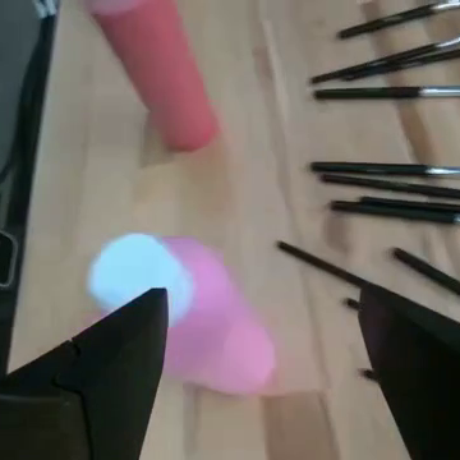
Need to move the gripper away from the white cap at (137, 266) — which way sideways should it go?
Right.

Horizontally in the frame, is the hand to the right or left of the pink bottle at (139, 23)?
Right.

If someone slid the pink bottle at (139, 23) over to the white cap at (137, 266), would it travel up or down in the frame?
Down.

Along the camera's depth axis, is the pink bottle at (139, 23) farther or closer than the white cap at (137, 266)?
Farther.

